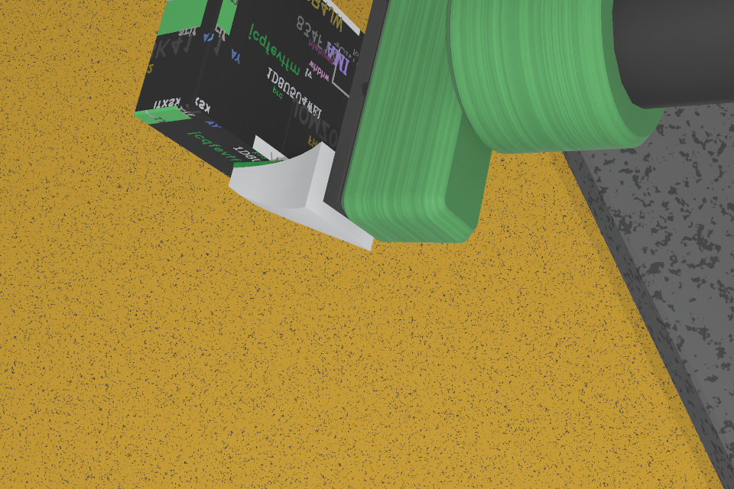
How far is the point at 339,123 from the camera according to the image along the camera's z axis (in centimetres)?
35.5

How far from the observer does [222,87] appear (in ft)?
0.993

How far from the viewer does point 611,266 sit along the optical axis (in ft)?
3.617

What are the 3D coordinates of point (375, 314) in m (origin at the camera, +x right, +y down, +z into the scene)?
(0.010, 0.080, 1.093)

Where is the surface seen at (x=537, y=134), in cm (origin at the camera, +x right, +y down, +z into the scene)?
(4.7, -3.1, 26.5)

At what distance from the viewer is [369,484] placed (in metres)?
1.048

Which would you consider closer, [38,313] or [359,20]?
[38,313]

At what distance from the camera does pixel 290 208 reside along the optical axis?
0.966ft

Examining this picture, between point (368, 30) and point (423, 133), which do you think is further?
point (368, 30)

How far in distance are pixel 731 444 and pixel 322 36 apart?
0.763 feet

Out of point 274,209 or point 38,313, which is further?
point 38,313

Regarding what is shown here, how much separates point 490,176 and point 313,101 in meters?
0.806

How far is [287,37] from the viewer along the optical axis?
0.330 m

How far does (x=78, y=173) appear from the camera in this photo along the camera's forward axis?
1140 mm

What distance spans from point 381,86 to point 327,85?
6.5 cm

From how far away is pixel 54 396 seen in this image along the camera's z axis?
1077 mm

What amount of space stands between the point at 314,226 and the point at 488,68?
0.269ft
